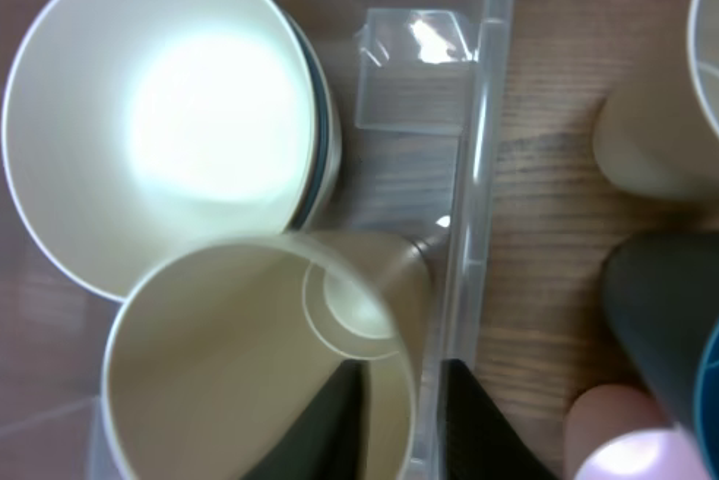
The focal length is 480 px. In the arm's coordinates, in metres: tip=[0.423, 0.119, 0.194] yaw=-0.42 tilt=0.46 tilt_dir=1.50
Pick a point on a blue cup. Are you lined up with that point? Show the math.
Blue cup: at (689, 283)
Where the gripper would land: (451, 272)
Error right in the image ≈ 0.081 m
Error up in the image ≈ 0.014 m, after correcting for the viewing angle (in raw pixels, the point is below the landing spot)
Image right, in the arm's axes = (cos(yaw), sin(yaw)) = (cos(-0.42), sin(-0.42)) = (0.913, -0.408)
Image up, in the arm's axes = (-sin(yaw), cos(yaw)) = (0.408, 0.913)
Move = error right * image right + error up * image up = 0.081 * (0.913, -0.408) + 0.014 * (0.408, 0.913) = (0.080, -0.020) m
Goal = tip + move = (0.423, 0.119) + (0.080, -0.020) = (0.503, 0.099) m
Length of the move = sqrt(0.080^2 + (-0.020)^2) = 0.082 m
Lined up (within 0.02 m)? 0.082 >= 0.02, so no
